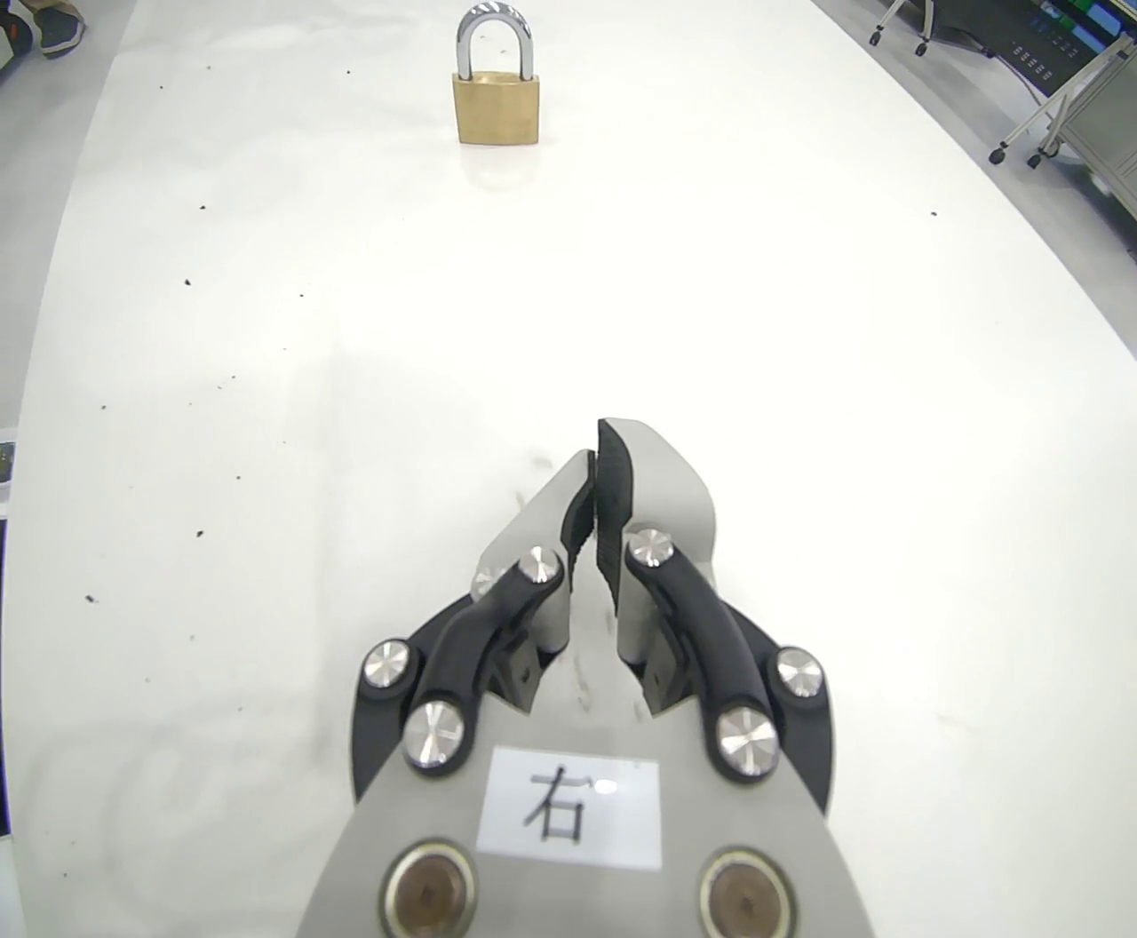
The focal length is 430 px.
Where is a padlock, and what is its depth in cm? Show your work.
Pixel: (495, 106)
Edges: (457, 72), (532, 72)
Size in pixels = 532 - 457 = 75 px
Physical size ≈ 3.8 cm
Depth = focal length · physical size / size in pixels = 430 · 3.8 / 75 = 21.8 cm
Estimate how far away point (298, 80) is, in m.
0.242
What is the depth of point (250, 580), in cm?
13.6
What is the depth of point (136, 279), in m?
0.177
